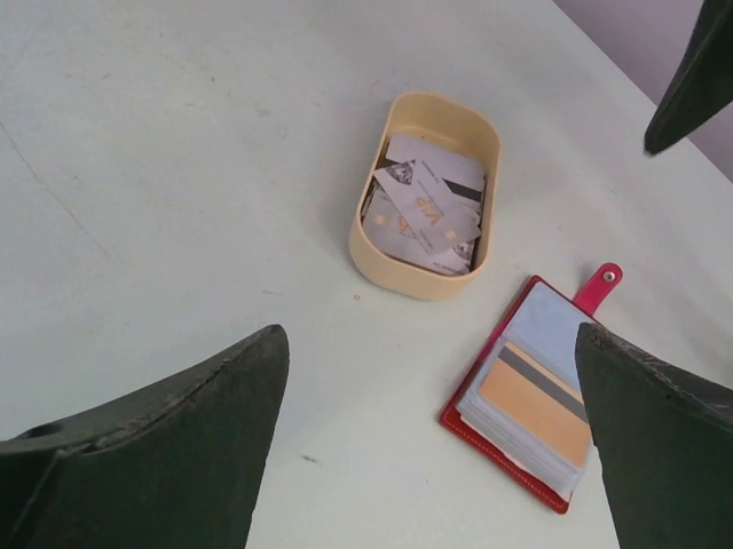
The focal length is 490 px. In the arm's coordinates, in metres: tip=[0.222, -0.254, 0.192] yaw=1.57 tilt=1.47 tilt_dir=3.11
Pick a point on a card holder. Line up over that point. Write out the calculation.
Card holder: at (520, 382)
Going straight down, the gripper lands at: (331, 466)
Gap right in the picture ≈ 0.123 m
Gap up in the picture ≈ 0.061 m
Picture right, in the arm's axes = (cos(yaw), sin(yaw)) = (cos(1.57), sin(1.57)) = (0.001, 1.000)
Picture up, in the arm's axes = (-sin(yaw), cos(yaw)) = (-1.000, 0.001)
Move = gap right × picture right + gap up × picture up = 0.123 × (0.001, 1.000) + 0.061 × (-1.000, 0.001) = (-0.061, 0.123) m
Target = tip + move = (0.222, -0.254) + (-0.061, 0.123) = (0.161, -0.131) m
Length of the move = √((-0.061)² + 0.123²) = 0.137 m
Lined up before moving (within 0.02 m)? 0.137 ≥ 0.02, so no
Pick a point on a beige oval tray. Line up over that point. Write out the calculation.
Beige oval tray: at (428, 117)
Going straight down, the gripper lands at: (331, 466)
Gap right in the picture ≈ 0.050 m
Gap up in the picture ≈ 0.303 m
Picture right, in the arm's axes = (cos(yaw), sin(yaw)) = (cos(1.57), sin(1.57)) = (0.001, 1.000)
Picture up, in the arm's axes = (-sin(yaw), cos(yaw)) = (-1.000, 0.001)
Move = gap right × picture right + gap up × picture up = 0.050 × (0.001, 1.000) + 0.303 × (-1.000, 0.001) = (-0.303, 0.050) m
Target = tip + move = (0.222, -0.254) + (-0.303, 0.050) = (-0.081, -0.204) m
Length of the move = √((-0.303)² + 0.050²) = 0.307 m
Lined up before moving (within 0.02 m)? 0.307 ≥ 0.02, so no
